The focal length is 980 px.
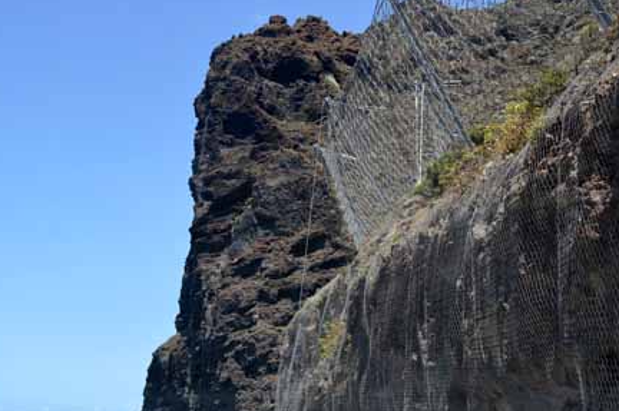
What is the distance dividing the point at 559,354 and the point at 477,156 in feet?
27.7

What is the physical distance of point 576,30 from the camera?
19.0 meters

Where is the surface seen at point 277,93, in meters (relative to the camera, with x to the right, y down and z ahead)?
(-2.39, -8.27, 72.97)

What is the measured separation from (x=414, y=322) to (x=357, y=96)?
42.6 feet

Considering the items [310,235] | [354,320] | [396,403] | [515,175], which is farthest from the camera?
[310,235]

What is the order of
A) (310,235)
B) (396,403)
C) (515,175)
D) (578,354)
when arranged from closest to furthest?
(578,354) < (515,175) < (396,403) < (310,235)

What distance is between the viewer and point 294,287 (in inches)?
2455

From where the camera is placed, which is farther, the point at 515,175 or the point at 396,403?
the point at 396,403

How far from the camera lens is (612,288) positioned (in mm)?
11218

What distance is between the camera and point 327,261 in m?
61.5

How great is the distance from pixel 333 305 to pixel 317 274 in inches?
1262

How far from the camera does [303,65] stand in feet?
239

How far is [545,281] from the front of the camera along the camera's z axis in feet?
42.8

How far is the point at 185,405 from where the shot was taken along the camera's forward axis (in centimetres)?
6599

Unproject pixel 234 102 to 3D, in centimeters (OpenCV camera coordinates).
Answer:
(-552, -757, 7221)

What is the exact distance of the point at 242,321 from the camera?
6289cm

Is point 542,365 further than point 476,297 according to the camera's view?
No

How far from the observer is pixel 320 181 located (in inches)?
2582

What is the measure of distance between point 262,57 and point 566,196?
204 feet

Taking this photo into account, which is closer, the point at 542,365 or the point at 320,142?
the point at 542,365

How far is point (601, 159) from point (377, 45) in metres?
16.2

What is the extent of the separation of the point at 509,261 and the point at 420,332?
4658 mm

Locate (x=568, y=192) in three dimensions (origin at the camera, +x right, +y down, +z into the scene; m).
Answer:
(3.26, -0.16, 12.44)
